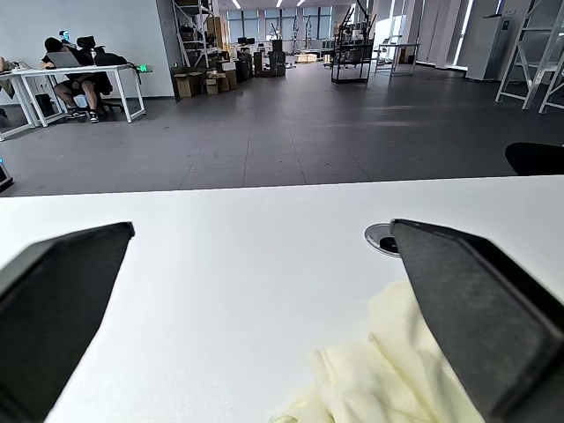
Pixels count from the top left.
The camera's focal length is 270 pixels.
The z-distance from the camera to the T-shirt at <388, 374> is 7.2 inches.
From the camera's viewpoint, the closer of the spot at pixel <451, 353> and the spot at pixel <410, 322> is the spot at pixel <451, 353>.
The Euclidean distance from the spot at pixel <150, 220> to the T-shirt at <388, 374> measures 13.2 inches.
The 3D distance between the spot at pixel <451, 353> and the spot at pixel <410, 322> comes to 6.9 inches.
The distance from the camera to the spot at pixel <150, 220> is 14.6 inches.
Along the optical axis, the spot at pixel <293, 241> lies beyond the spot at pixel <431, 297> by 9.8 inches.
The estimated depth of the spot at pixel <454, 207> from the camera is 15.0 inches.
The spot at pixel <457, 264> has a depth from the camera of 2.5 inches.
